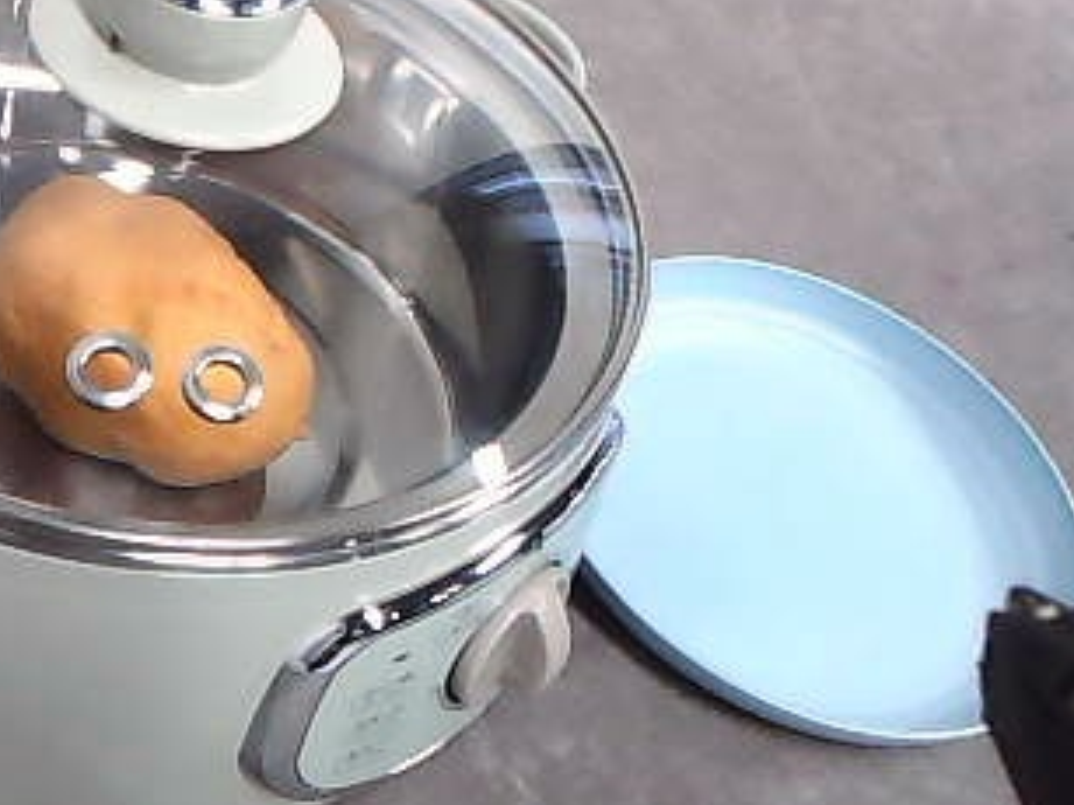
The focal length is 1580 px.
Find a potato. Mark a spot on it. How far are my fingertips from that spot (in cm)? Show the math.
Where the fingertips would meet: pixel (458, 648), depth ≈ 13.3 cm
Potato: pixel (145, 330), depth ≈ 38.4 cm
Forward = object depth − fingertip depth = 38.4 − 13.3 = 25.1 cm
Right of the fingertips ≈ -7.6 cm
Down from the fingertips ≈ -2.6 cm
Distance = √(forward² + right² + down²) = √(25.1² + (-7.6)² + (-2.6)²) = 26.4 cm
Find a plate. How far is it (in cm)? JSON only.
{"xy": [837, 505], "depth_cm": 54.7}
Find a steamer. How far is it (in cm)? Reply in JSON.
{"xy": [89, 673], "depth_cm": 31.5}
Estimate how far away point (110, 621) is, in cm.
30.7
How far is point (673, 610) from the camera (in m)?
0.493
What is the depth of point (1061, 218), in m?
0.724
